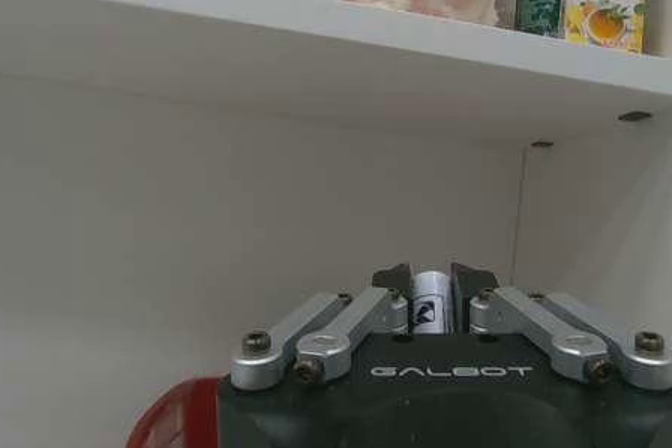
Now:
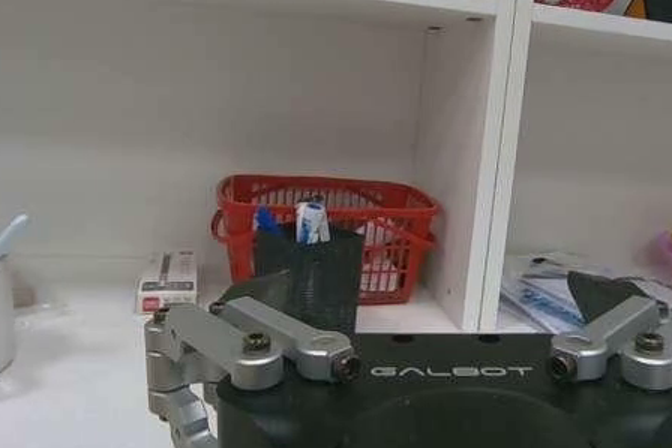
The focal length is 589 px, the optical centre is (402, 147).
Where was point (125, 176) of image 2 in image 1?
[20, 368]
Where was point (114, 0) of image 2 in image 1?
[48, 88]
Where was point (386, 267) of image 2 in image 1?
out of view
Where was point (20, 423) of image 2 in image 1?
out of view
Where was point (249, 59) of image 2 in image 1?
[244, 184]
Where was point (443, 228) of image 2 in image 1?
out of view
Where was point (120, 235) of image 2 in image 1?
out of view
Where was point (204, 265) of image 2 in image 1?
out of view
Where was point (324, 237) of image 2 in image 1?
out of view
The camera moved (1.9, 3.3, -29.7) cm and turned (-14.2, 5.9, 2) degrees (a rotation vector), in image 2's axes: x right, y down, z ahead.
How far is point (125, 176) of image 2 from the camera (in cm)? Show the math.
Same point in image 1: (20, 368)
Lens distortion: small
With the camera's turn undone = (20, 368) rotated by (14.2, -5.9, -2) degrees = (-38, 237)
Parallax in x = -38 - 125 = -163 px
Pixels from centre = -38 - 402 = -440 px
Depth = (focal length * move right - pixels from centre * move ahead) / parallax = (589 * 1.9 - (-440) * (-29.7)) / (-163) = (1119.1 - 13068) / (-163) = -11948.9 / (-163) = 73.3 cm
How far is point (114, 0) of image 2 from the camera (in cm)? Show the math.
Same point in image 1: (48, 88)
Lens distortion: small
With the camera's turn undone = (48, 88) rotated by (14.2, -5.9, -2) degrees = (-70, -61)
Parallax in x = -70 - 114 = -184 px
Pixels from centre = -70 - 402 = -472 px
Depth = (focal length * move right - pixels from centre * move ahead) / parallax = (589 * 1.9 - (-472) * (-29.7)) / (-184) = (1119.1 - 14018.4) / (-184) = -12899.3 / (-184) = 70.1 cm
